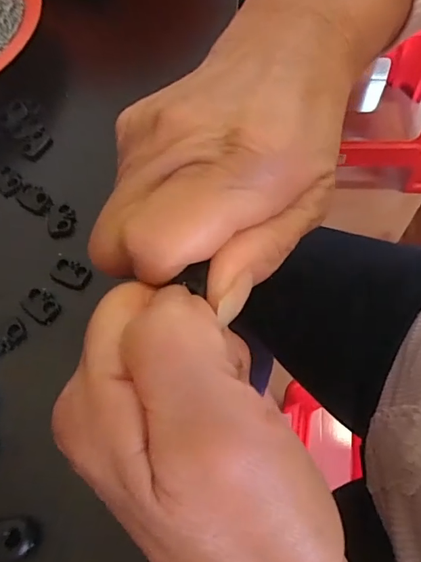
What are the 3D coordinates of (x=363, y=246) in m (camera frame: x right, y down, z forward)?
(0.160, -0.037, 0.460)

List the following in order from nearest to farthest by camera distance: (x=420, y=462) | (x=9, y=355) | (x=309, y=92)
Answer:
(x=309, y=92) → (x=9, y=355) → (x=420, y=462)

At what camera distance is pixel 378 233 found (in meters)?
1.092

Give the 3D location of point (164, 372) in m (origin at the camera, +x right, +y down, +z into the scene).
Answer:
(-0.010, 0.020, 0.097)

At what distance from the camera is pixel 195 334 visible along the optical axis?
0.333 feet

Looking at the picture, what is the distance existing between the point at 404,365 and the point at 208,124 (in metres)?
0.253

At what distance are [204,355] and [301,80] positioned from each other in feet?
0.332

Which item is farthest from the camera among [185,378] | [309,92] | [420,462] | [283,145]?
[420,462]

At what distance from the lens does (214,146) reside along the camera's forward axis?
123mm

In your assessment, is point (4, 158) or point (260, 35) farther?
point (4, 158)

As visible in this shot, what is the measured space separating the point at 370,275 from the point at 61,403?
1.292 ft

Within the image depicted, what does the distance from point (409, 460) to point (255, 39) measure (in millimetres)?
233

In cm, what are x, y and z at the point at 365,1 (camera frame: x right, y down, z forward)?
(5.9, -10.5, 16.5)

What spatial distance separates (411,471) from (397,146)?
923 millimetres

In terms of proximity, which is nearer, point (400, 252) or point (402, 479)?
point (402, 479)

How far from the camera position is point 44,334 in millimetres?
198

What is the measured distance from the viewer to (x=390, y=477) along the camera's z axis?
0.882 ft

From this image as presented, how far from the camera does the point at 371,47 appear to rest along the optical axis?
0.561 feet

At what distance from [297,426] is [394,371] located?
31.0 cm

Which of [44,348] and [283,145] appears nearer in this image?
[283,145]

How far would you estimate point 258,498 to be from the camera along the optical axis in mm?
93

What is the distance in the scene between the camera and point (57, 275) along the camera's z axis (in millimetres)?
207

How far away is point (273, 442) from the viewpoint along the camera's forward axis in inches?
3.73
